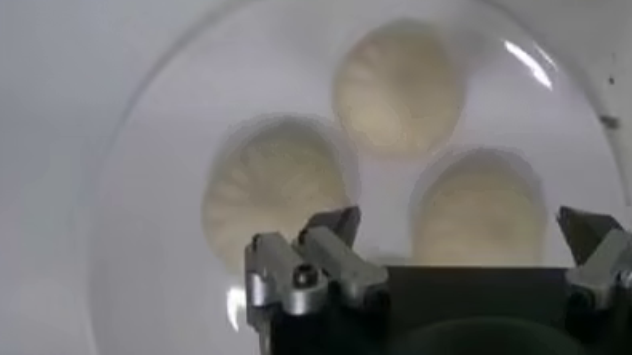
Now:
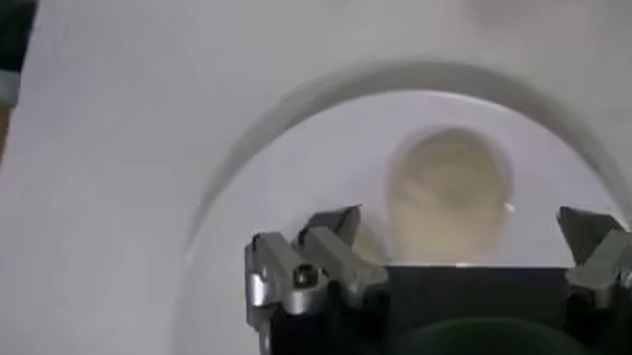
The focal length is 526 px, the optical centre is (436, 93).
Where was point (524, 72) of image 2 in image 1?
out of view
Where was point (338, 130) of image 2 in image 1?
[273, 8]
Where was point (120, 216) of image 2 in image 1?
[44, 111]
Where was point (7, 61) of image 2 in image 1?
out of view
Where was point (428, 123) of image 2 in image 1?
[369, 1]
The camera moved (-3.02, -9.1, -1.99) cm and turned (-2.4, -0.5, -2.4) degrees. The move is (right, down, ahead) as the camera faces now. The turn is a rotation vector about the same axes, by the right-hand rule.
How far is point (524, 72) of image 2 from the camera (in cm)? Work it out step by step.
In image 1: out of view, so can't triangulate
Depth by eye ≈ 36.5 cm
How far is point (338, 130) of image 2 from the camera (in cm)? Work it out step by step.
In image 1: (273, 8)
Lens distortion: small
With the camera's turn undone = (273, 8) rotated by (2.4, 0.5, 2.4) degrees = (281, -21)
Parallax in y = -21 - 130 = -151 px
Pixels from centre = -21 - 93 = -114 px
Depth = (focal length * move down - pixels from centre * move ahead) / parallax = (526 * (-9.1) - (-114) * (-1.99)) / (-151) = (-4786.6 - 226.86) / (-151) = -5013.46 / (-151) = 33.2 cm
